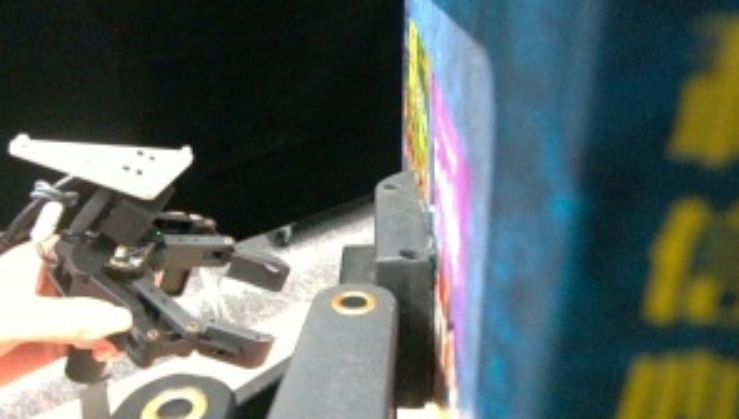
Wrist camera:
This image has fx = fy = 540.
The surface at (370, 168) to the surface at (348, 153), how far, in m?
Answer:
roughly 0.11 m
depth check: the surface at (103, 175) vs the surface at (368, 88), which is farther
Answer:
The surface at (368, 88) lies farther out.
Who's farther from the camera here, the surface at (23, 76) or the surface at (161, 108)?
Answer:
I think the surface at (161, 108).
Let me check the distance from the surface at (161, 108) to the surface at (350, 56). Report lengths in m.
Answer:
My estimate is 0.49 m.
